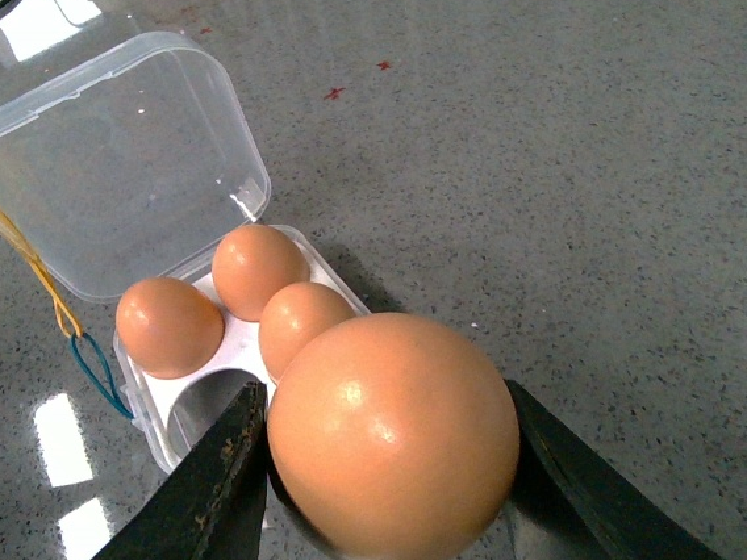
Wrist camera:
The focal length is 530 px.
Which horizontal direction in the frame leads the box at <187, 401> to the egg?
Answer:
right
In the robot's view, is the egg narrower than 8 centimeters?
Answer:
yes
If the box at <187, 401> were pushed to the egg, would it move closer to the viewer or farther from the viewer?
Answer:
closer
